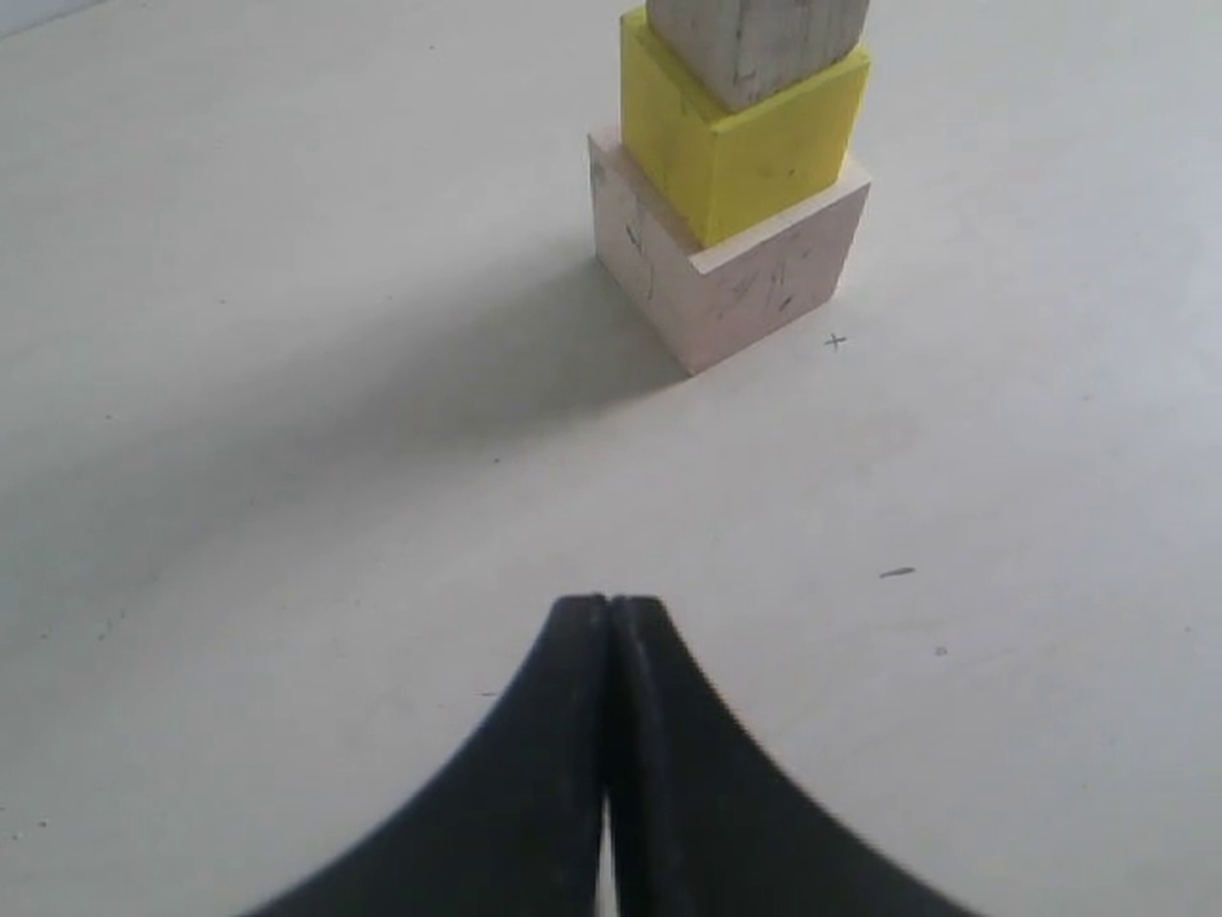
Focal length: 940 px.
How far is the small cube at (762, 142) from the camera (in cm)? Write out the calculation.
Actual span ≈ 8.0 cm
Edge pixels: (623, 118), (843, 156)
Apparent span = √((843 - 623)² + (156 - 118)²) = 223 px
Depth = focal length × actual span / apparent span = 940 × 8.0 / 223 = 33.7 cm
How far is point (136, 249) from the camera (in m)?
0.45
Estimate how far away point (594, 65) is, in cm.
49.7
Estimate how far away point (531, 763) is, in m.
0.08
